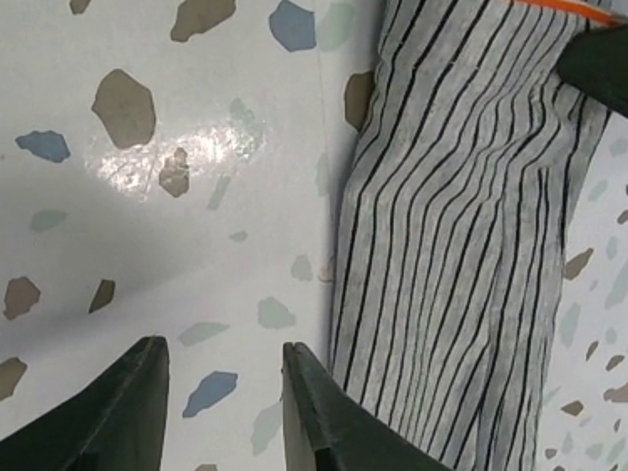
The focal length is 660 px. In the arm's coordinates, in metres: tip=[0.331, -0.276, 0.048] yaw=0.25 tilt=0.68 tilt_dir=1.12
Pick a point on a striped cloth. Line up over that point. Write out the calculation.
Striped cloth: at (474, 150)
Where the gripper would land: (167, 296)
Offset right in the picture ≈ 0.096 m
Offset up in the picture ≈ 0.034 m
Picture right, in the arm's axes = (cos(yaw), sin(yaw)) = (cos(0.25), sin(0.25)) = (0.969, 0.247)
Picture up, in the arm's axes = (-sin(yaw), cos(yaw)) = (-0.247, 0.969)
Move = offset right * picture right + offset up * picture up = 0.096 * (0.969, 0.247) + 0.034 * (-0.247, 0.969) = (0.085, 0.057) m
Target = tip + move = (0.331, -0.276) + (0.085, 0.057) = (0.416, -0.219) m
Distance to move = sqrt(0.085^2 + 0.057^2) = 0.102 m
Lined up before moving (within 0.02 m)? 0.102 >= 0.02, so no
